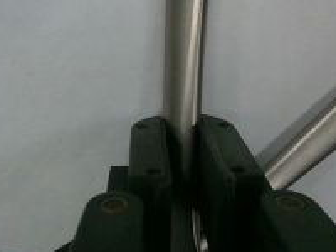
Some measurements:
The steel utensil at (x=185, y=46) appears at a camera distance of 9.7 cm.
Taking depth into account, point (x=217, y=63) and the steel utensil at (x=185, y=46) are 1.4 cm apart.
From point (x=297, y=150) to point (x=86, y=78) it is 6.7 cm.
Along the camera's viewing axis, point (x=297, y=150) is 11.3 cm out.
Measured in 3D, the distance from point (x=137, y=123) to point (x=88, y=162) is 1.9 cm.
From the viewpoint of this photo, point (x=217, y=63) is 10.7 cm away.
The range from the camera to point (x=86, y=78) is 10.5 cm.
